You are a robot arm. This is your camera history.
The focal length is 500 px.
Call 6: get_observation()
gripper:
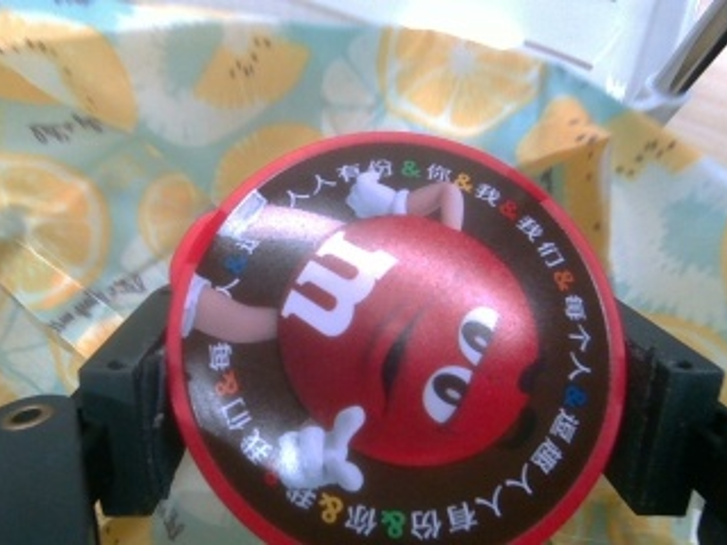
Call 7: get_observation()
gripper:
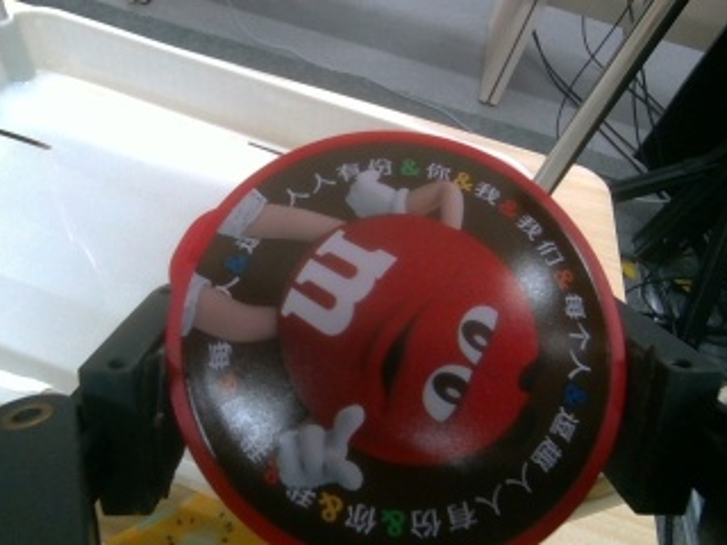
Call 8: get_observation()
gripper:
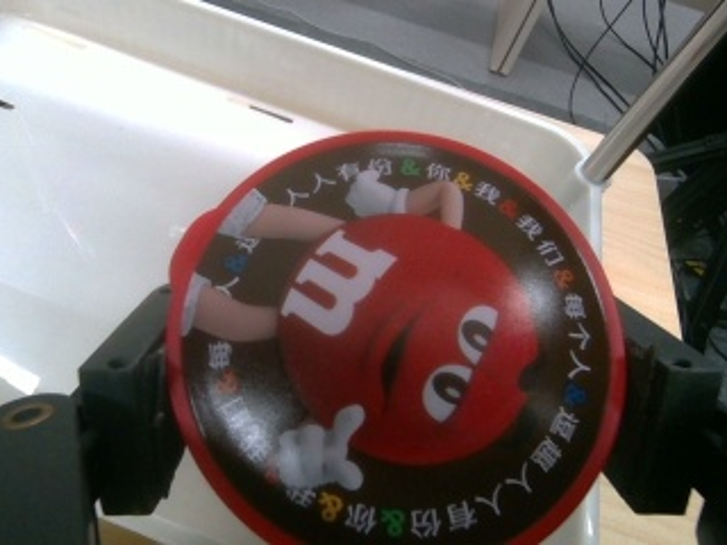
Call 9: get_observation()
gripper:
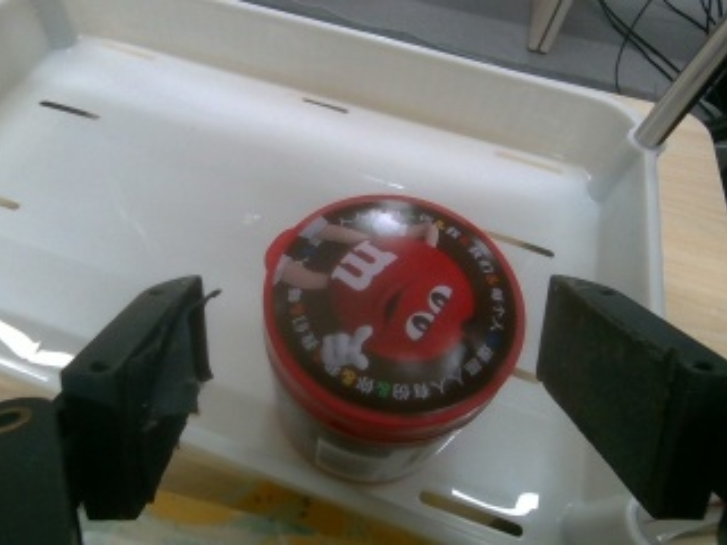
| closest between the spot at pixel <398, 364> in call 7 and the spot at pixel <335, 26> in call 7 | The spot at pixel <398, 364> in call 7. |
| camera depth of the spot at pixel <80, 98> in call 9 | 9.9 inches. |
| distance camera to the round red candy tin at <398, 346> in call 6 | 2.8 inches. |
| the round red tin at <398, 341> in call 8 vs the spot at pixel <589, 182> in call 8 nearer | The round red tin at <398, 341> in call 8. |
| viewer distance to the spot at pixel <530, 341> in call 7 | 2.9 inches. |
